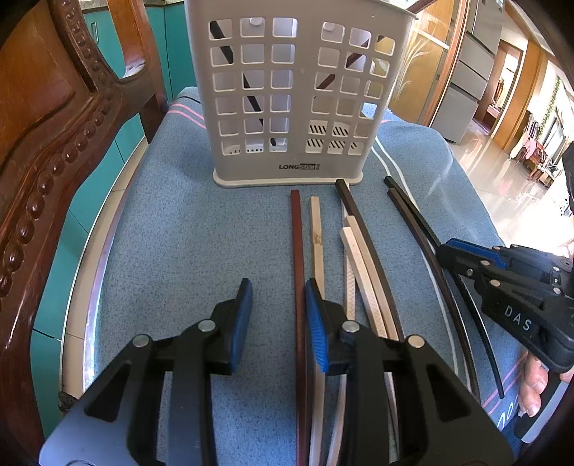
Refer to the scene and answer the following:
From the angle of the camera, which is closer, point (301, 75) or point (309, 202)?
point (301, 75)

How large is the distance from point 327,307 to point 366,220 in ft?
0.29

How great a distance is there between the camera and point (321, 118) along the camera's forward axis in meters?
0.13

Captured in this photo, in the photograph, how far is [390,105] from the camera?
0.95 meters

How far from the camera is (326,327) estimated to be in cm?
8.1

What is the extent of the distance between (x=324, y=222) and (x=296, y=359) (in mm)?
94

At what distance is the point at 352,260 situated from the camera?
130mm

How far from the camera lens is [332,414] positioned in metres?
0.08

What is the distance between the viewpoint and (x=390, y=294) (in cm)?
11.7

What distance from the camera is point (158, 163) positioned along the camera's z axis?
0.16 metres

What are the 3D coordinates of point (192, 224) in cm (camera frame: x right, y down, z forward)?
(-5.8, -0.5, 14.3)

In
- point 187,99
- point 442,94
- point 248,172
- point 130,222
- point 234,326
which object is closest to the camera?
point 234,326

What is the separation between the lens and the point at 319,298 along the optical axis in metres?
0.10

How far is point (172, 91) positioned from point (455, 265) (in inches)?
62.64

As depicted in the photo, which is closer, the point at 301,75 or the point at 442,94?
the point at 301,75

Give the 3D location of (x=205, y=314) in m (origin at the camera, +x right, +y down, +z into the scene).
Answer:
(-0.039, 0.045, 0.109)

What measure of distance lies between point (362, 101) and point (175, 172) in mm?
149

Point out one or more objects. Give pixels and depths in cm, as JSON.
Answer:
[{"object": "white basket", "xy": [301, 90], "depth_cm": 11.0}, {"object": "blue towel", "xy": [172, 251], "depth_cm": 12.9}]
